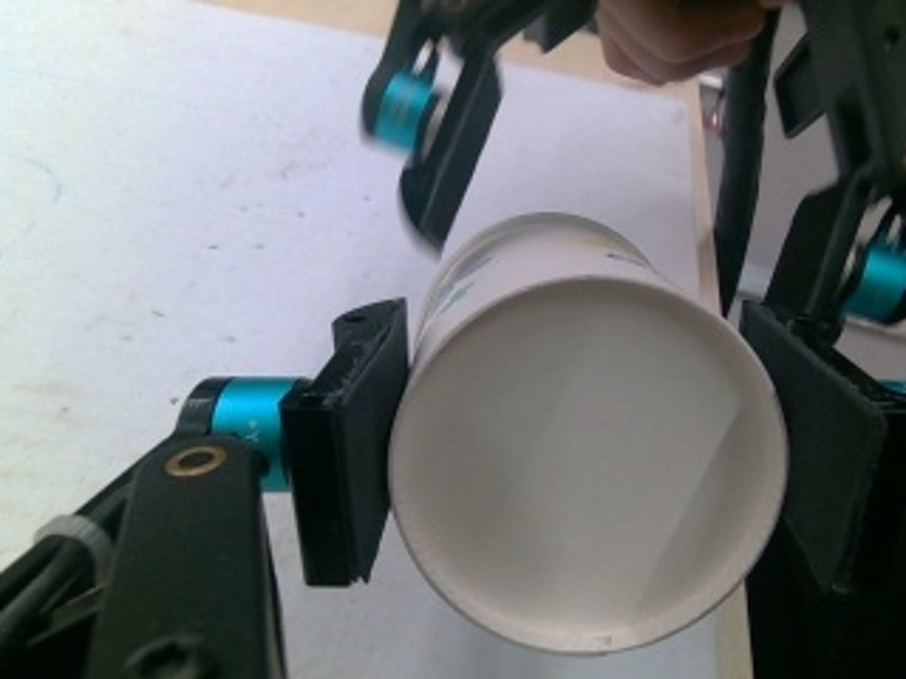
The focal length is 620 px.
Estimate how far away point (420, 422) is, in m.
0.082
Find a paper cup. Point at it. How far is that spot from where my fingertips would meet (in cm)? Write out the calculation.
Where the fingertips would meet: pixel (575, 372), depth ≈ 11.2 cm
Paper cup: pixel (587, 462), depth ≈ 8.4 cm
Forward = object depth - fingertip depth = 8.4 - 11.2 = -2.8 cm
Right of the fingertips ≈ -0.1 cm
Down from the fingertips ≈ 1.1 cm
Total distance = √(forward² + right² + down²) = √((-2.8)² + (-0.1)² + 1.1²) = 3.0 cm
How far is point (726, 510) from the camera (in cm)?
8.5
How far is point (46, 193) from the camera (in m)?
0.282
